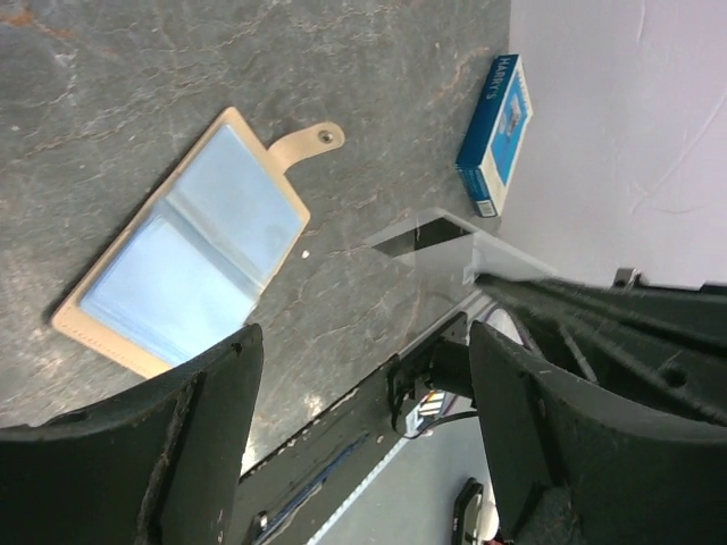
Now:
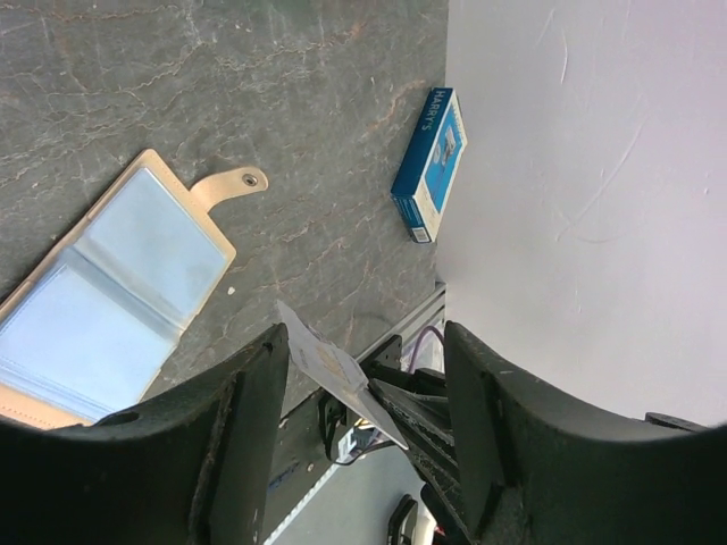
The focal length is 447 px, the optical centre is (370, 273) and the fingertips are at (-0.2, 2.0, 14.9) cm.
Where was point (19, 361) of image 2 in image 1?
[121, 306]
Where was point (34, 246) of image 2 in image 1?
[132, 198]
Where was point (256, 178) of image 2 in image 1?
[332, 135]
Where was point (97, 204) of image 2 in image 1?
[185, 159]
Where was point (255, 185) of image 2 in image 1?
[330, 142]
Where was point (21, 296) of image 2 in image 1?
[121, 245]
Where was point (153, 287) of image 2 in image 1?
[236, 244]
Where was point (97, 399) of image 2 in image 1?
[188, 349]
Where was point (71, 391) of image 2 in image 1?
[166, 339]
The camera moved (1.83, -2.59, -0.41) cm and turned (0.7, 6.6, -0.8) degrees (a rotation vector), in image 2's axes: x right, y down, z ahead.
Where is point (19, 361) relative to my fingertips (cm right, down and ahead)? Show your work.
Same point in image 1: (121, 306)
Lens distortion: small
With the camera's turn undone = (121, 306) rotated by (-0.7, -6.6, 0.8) degrees = (48, 310)
Disparity in y = 310 - 361 = -51 px
Pixels from centre = 310 - 273 = 37 px
Depth = (focal length * move down - pixels from centre * move ahead) / disparity = (447 * (-2.59) - 37 * (-0.41)) / (-51) = (-1157.73 - (-15.17)) / (-51) = -1142.56 / (-51) = 22.4 cm
Right of the camera: about -17.8 cm
Down from the camera: about 4.5 cm
Offset = (right, down, depth) - fingertips = (-17.8, 4.5, 22.4) - (-0.2, 2.0, 14.9) = (-17.6, 2.5, 7.5) cm
Would the fingertips close on that exact spot? no
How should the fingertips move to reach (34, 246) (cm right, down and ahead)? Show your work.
Same point in image 1: (132, 198)
Lens distortion: small
With the camera's turn undone = (132, 198) rotated by (-0.7, -6.6, 0.8) degrees = (63, 194)
Disparity in y = 194 - 246 = -52 px
Pixels from centre = 194 - 273 = -79 px
Depth = (focal length * move down - pixels from centre * move ahead) / disparity = (447 * (-2.59) - (-79) * (-0.41)) / (-52) = (-1157.73 - 32.39) / (-52) = -1190.12 / (-52) = 22.9 cm
Right of the camera: about -17.5 cm
Down from the camera: about -1.4 cm
Offset = (right, down, depth) - fingertips = (-17.5, -1.4, 22.9) - (-0.2, 2.0, 14.9) = (-17.3, -3.4, 8.0) cm
Would the fingertips close on that exact spot? no
